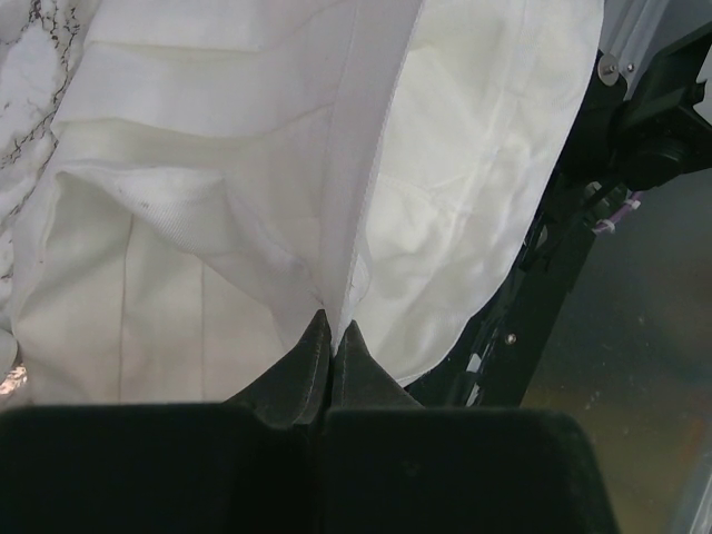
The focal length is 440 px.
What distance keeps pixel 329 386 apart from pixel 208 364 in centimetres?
22.3

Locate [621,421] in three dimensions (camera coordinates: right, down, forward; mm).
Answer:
(295, 167, 485)

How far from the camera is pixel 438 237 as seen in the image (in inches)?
9.55

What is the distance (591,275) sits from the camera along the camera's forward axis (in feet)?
1.45

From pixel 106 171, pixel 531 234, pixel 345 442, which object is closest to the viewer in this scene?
pixel 345 442

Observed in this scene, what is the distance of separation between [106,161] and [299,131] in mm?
110

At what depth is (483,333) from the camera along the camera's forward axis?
0.39 meters

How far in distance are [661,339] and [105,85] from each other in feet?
1.93

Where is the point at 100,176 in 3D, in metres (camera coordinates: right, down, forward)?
(-0.131, -0.049, 0.219)

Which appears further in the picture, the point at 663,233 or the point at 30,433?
the point at 663,233

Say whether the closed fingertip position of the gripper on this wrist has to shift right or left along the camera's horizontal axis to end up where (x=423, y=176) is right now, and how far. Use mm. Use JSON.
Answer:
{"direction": "right", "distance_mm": 42}

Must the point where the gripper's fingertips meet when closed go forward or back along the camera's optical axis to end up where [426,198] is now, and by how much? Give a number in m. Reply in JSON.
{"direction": "forward", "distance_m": 0.092}

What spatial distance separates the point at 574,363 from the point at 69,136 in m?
0.46

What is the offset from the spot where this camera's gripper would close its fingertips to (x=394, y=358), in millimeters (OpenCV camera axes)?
(26, 28, 88)

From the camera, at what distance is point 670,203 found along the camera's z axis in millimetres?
485

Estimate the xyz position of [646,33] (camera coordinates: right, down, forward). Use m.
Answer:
(0.295, -0.244, 0.442)

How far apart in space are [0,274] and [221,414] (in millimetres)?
274

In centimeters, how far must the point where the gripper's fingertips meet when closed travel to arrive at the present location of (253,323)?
16.4

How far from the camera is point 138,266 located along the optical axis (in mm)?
266

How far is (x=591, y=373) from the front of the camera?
1.493 feet

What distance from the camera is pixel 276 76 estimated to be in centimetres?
24.5

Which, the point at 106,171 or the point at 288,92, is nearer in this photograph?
the point at 106,171

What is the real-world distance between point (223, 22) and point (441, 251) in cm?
18.3

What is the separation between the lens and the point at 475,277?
0.25 metres

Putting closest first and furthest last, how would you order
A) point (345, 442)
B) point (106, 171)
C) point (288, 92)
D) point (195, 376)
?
point (345, 442) < point (106, 171) < point (288, 92) < point (195, 376)

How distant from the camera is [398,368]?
0.24 meters
